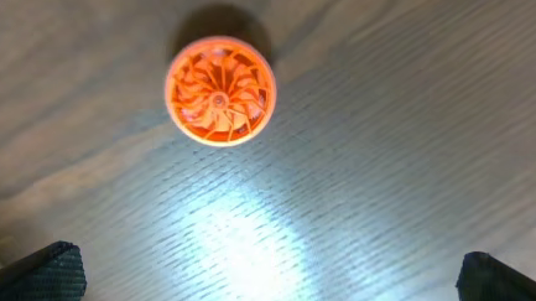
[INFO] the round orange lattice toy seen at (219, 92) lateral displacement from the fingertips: 2 cm to the left.
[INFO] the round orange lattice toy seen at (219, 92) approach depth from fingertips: 10 cm.
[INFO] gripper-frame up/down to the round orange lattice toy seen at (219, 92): 1 cm up.
